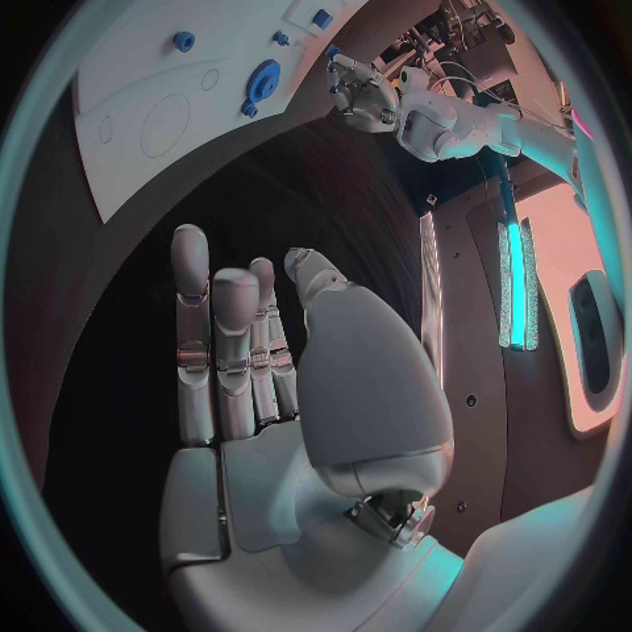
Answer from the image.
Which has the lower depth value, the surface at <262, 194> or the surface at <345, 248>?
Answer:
The nearer to the camera, of the surface at <262, 194> and the surface at <345, 248>, is the surface at <262, 194>.
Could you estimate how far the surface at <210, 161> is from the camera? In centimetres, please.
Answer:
The z-distance from the camera to the surface at <210, 161> is 23.2 centimetres.
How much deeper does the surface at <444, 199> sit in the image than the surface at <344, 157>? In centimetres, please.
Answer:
The surface at <444, 199> sits deeper in the scene than the surface at <344, 157>, by 119.7 centimetres.
